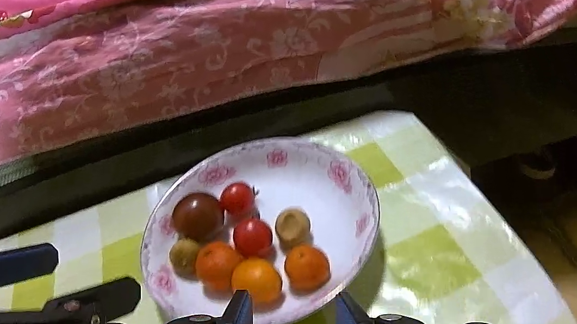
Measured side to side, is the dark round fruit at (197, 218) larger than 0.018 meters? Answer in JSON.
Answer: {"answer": true}
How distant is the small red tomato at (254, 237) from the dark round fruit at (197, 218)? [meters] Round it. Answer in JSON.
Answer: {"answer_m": 0.05}
